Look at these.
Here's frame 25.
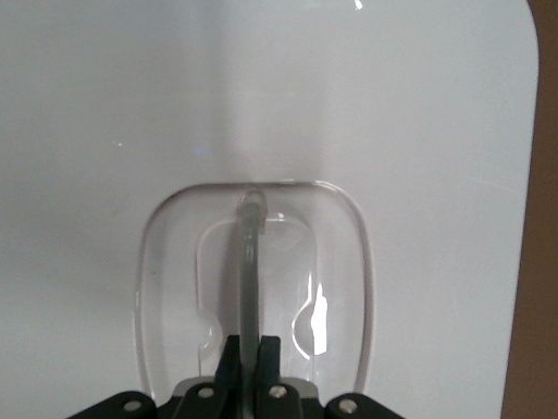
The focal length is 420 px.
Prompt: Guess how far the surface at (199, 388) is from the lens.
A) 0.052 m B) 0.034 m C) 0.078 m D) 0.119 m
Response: D

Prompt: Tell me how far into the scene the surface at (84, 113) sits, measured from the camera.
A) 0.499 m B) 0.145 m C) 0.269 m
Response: B

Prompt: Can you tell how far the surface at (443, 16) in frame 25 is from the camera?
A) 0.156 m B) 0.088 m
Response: A

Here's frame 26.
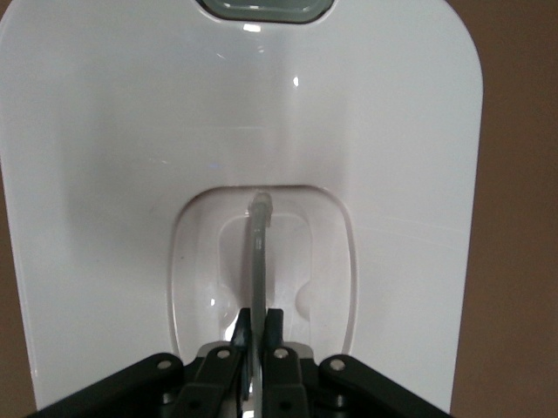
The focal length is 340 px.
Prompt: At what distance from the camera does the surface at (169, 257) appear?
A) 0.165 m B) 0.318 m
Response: A

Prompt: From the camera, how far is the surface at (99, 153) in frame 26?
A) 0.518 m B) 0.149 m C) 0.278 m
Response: B

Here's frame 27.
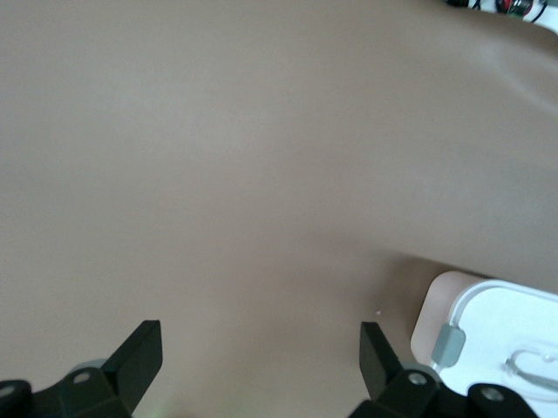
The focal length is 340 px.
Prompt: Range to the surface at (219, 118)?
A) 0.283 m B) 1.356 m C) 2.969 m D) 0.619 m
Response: D

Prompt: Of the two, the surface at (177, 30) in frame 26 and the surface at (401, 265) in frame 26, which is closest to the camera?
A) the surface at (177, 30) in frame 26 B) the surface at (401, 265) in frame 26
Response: A

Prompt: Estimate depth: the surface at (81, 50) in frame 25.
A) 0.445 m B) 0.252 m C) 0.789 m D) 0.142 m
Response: D

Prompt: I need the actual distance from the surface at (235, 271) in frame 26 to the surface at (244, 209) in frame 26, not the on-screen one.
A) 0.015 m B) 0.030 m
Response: B

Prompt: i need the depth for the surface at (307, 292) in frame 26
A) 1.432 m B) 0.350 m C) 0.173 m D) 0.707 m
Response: C

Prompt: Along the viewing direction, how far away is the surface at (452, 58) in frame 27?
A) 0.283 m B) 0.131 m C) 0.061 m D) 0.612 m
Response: D

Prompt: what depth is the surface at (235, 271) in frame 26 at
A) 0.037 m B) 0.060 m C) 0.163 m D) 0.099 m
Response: C

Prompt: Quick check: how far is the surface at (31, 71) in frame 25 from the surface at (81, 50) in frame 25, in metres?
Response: 0.018 m

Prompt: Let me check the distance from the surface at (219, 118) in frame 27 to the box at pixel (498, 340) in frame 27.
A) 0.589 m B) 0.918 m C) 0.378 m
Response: A

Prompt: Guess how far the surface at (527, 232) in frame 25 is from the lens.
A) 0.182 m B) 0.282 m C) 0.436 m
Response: A

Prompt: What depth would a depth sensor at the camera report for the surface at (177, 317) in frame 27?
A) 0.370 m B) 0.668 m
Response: B

